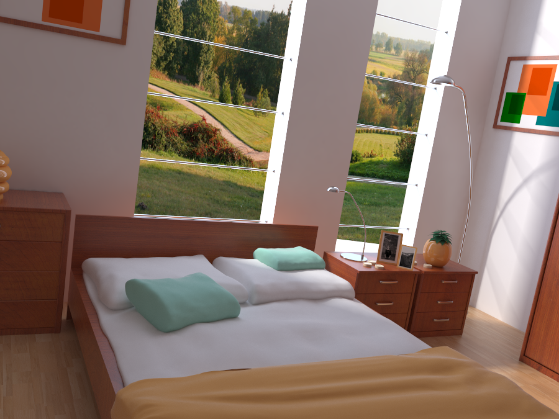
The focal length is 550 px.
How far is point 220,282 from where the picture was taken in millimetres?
2628

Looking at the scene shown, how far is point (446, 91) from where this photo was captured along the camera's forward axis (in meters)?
3.94

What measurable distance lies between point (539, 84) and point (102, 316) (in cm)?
319

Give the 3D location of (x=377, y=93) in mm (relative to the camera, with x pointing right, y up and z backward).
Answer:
(1022, 1207, -5731)

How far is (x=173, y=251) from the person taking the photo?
3018 millimetres

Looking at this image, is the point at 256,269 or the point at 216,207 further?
the point at 216,207

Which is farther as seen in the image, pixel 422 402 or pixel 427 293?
pixel 427 293

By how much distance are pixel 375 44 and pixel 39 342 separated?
438 centimetres

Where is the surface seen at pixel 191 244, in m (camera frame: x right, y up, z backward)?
(-0.49, -0.19, -3.06)

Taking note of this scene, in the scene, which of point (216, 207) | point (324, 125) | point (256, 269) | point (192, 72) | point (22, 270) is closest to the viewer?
point (22, 270)

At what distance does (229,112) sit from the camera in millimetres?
5417

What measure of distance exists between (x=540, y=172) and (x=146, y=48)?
266cm

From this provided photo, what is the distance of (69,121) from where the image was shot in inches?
113

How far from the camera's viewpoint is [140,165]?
5.18m

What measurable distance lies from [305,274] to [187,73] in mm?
2960

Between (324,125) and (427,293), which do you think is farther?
(324,125)

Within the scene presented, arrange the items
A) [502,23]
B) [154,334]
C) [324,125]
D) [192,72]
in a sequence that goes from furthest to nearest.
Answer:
1. [192,72]
2. [502,23]
3. [324,125]
4. [154,334]

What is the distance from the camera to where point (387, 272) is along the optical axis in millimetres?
3126

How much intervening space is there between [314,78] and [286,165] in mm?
572

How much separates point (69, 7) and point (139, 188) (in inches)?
103

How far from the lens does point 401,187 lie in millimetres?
5950

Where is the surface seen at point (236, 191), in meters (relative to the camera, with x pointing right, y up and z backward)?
(-0.44, 0.18, -5.62)

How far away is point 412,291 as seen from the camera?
3266mm
